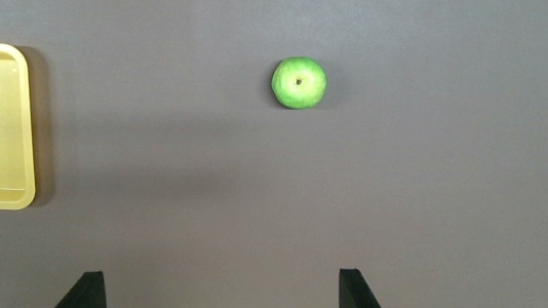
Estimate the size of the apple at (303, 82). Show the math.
Actual size ≈ 7.7 cm
Edge pixels: (272, 82), (326, 82)
Size in pixels = 326 - 272 = 54 px
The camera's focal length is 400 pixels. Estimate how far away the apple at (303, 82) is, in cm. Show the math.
Distance = focal length · actual size / size in pixels = 400 · 7.7 / 54 = 57.0 cm
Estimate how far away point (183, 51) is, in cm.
61.6
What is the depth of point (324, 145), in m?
0.636
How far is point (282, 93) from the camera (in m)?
0.563
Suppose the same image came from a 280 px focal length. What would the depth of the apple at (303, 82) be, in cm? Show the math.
Distance = focal length · actual size / size in pixels = 280 · 7.7 / 54 = 39.9 cm
